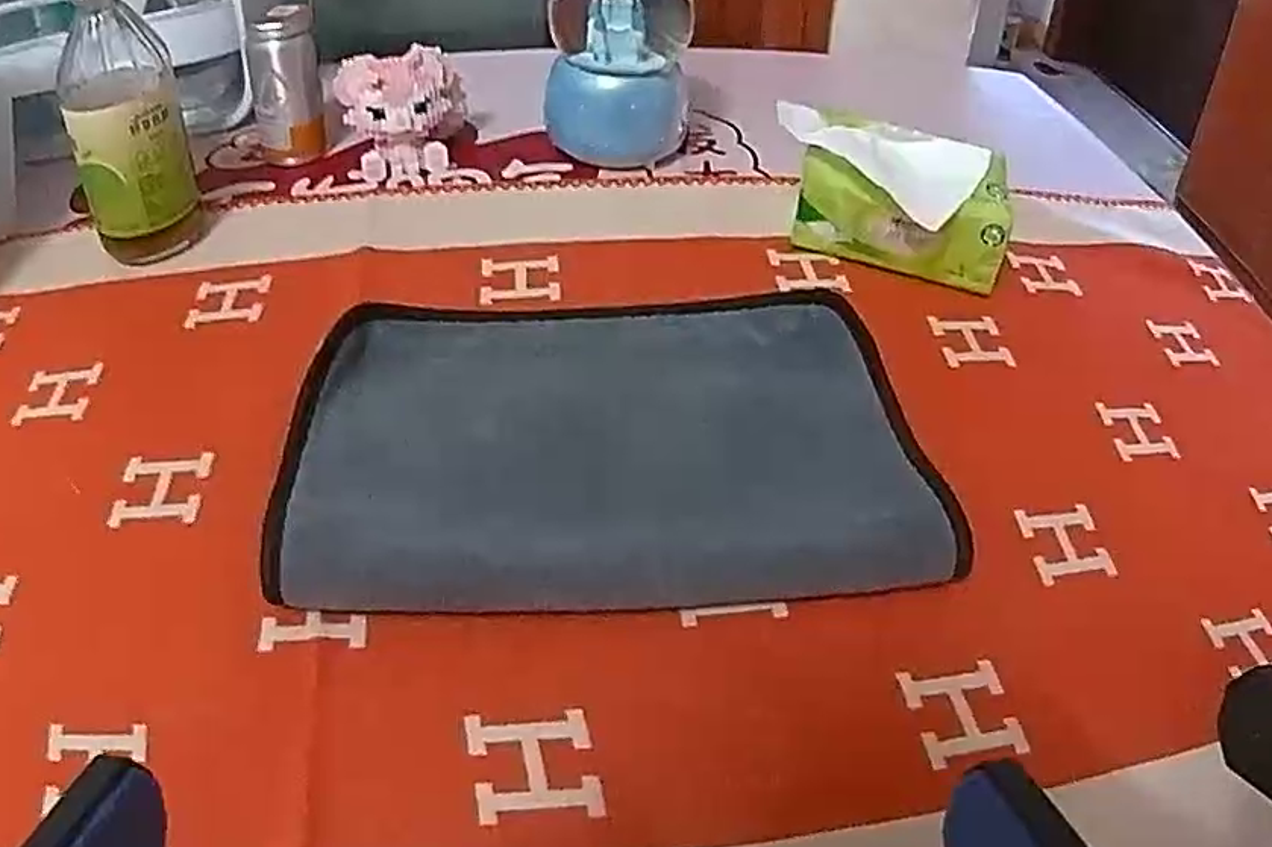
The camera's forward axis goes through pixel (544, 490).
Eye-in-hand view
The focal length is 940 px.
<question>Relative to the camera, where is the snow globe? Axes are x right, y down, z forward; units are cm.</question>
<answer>(5.2, -29.6, 57.6)</answer>
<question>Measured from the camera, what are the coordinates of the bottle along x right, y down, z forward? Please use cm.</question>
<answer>(-24.4, -22.0, 47.9)</answer>
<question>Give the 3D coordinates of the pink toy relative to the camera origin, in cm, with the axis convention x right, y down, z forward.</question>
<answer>(-9.6, -27.1, 58.2)</answer>
